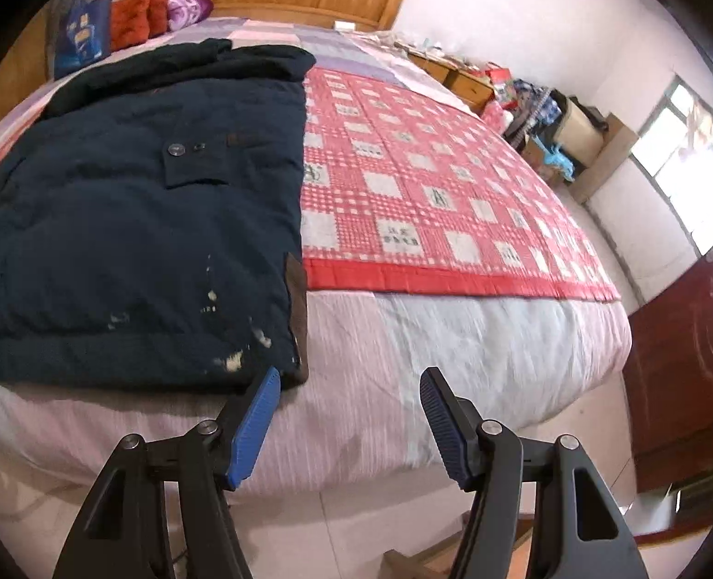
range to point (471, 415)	8.3 cm
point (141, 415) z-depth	11.2 cm
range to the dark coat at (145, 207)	16.5 cm
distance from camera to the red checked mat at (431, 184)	33.3 cm
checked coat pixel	Not in the image
